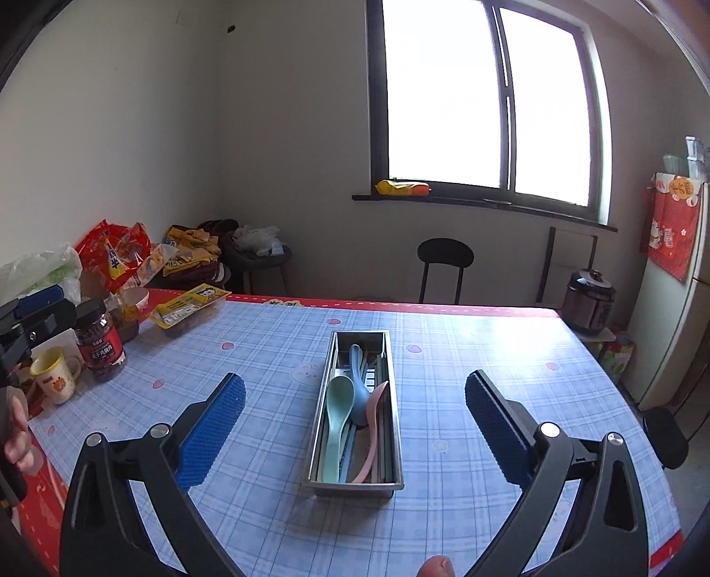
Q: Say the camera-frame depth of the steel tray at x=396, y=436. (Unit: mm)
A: 262 millimetres
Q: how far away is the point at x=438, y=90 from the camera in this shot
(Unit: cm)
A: 105.7 centimetres
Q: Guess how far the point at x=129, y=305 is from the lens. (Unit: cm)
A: 56.0 centimetres
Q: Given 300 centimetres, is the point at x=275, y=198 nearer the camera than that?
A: yes
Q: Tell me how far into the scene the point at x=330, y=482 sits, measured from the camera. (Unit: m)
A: 0.227 metres
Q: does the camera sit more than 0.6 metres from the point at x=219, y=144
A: yes
